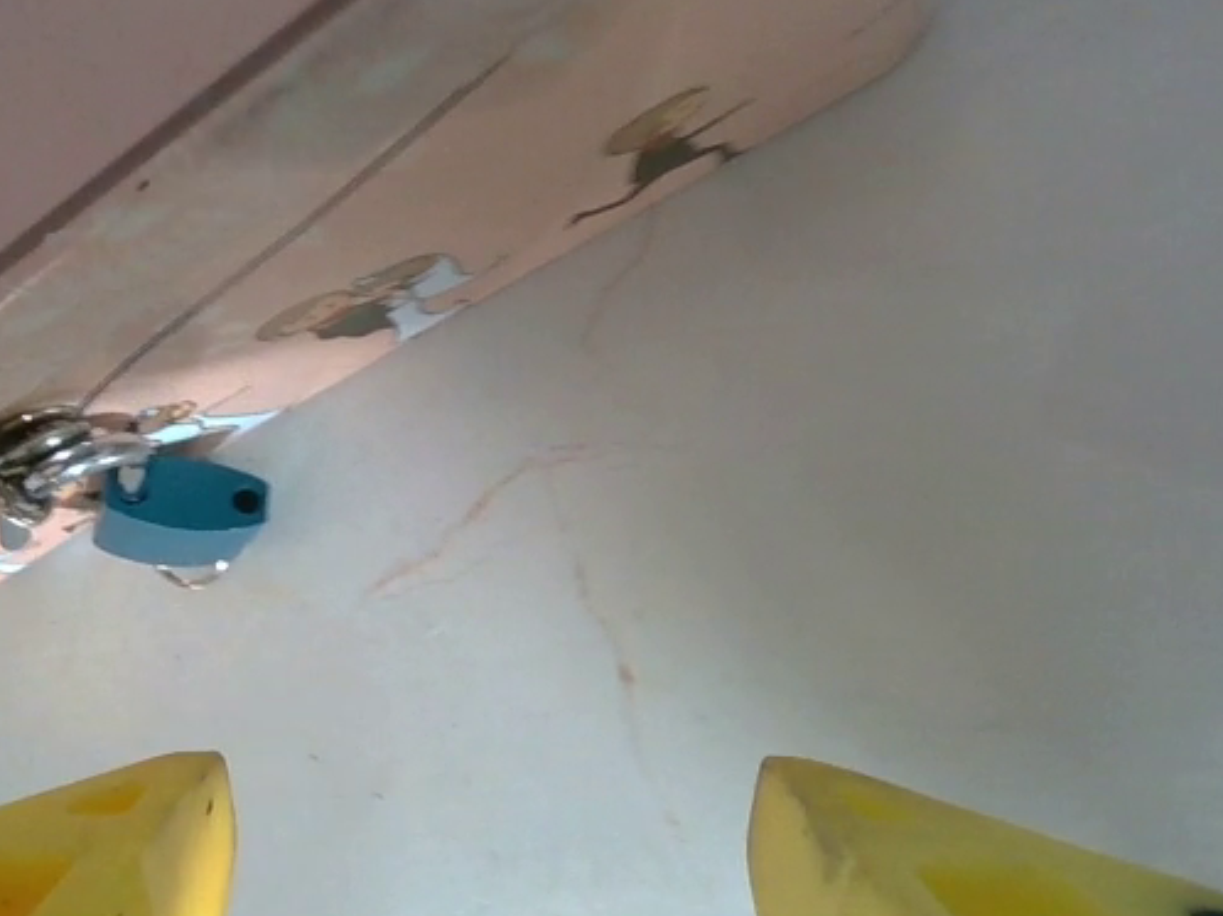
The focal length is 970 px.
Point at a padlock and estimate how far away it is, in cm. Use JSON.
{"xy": [182, 507], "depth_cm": 15.2}
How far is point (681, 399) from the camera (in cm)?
14.1
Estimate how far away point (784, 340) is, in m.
0.134
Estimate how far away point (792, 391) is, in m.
0.134
